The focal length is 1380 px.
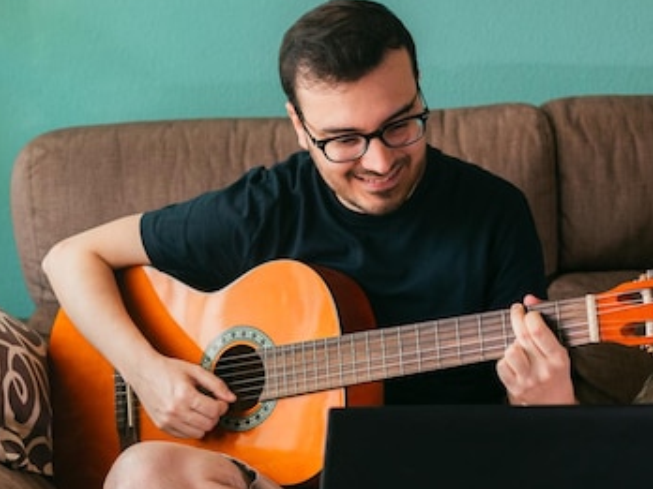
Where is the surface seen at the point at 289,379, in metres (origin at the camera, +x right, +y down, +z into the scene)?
(-0.05, 0.18, 1.79)

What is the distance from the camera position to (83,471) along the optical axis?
190 centimetres

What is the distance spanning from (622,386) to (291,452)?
1.93 ft

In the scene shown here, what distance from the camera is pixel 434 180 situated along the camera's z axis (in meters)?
1.92

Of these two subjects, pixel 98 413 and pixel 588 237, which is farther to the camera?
pixel 588 237

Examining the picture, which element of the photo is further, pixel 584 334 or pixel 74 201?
pixel 74 201

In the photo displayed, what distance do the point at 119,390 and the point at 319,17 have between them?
0.58 metres

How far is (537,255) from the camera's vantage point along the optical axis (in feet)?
6.23

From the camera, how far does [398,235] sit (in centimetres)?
190

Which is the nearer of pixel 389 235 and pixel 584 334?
pixel 584 334

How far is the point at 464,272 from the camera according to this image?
1870 mm

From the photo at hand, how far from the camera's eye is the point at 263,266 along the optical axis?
1878 mm

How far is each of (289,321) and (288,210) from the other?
211 millimetres

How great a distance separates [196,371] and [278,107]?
2.87 feet

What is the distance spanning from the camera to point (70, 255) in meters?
2.01

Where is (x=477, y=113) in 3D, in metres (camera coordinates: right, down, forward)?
(0.25, -0.22, 2.31)

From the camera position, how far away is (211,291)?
197cm

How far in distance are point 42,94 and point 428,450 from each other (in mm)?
1548

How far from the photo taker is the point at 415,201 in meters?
1.90

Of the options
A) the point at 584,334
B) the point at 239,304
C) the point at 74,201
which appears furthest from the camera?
the point at 74,201

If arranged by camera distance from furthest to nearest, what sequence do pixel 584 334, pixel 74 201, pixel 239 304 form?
1. pixel 74 201
2. pixel 239 304
3. pixel 584 334

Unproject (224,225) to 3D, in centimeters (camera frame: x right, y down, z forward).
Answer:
(-15, -3, 198)

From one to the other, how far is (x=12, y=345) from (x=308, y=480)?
0.45 m
